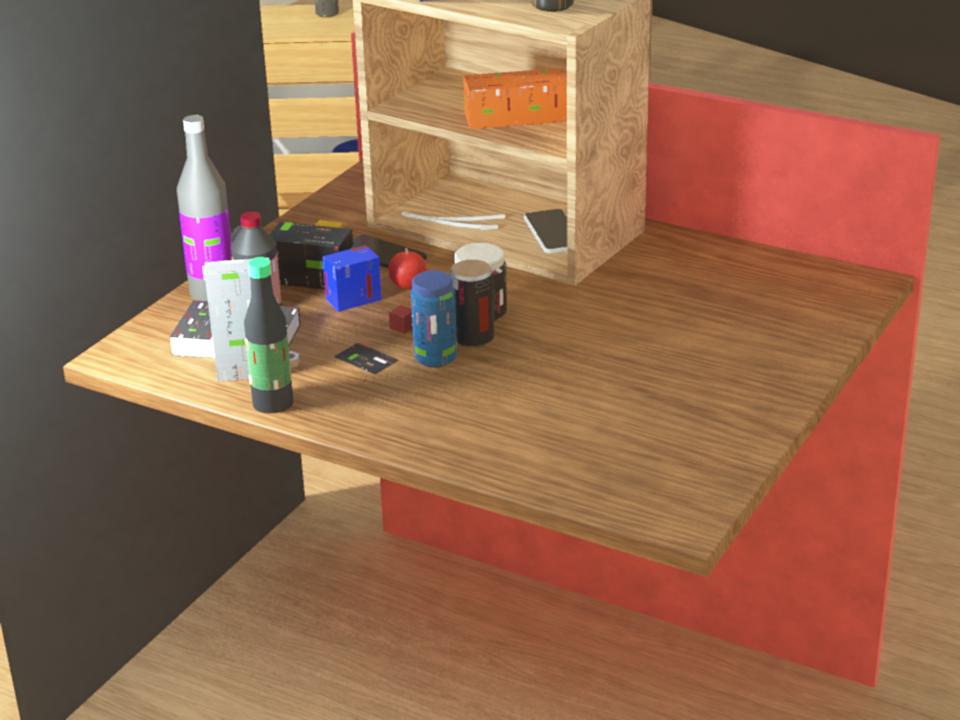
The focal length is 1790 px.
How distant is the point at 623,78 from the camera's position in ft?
9.354

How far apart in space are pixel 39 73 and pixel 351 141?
2.014 meters

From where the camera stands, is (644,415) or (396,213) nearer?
(644,415)

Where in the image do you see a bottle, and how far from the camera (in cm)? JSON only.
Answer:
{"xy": [202, 210], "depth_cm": 280.4}

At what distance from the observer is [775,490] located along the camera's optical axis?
10.628 feet

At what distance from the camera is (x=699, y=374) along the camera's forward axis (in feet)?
8.708

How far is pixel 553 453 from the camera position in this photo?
2483 mm

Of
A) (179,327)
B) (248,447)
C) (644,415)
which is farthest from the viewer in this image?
(248,447)

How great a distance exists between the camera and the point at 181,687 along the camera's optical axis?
11.116 ft

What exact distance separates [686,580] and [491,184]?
2.830ft

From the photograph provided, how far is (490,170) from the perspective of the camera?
3.198 meters

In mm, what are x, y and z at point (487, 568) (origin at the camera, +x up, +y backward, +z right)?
(-429, -3681, 15)

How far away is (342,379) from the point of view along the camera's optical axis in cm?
266.8

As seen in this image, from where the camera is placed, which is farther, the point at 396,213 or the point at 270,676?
the point at 270,676

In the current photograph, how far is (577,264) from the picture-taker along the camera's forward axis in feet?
9.479

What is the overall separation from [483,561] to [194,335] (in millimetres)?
1156

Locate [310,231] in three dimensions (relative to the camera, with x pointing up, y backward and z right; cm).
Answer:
(20.9, -291.3, -27.6)

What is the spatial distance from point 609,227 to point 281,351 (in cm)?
67.0
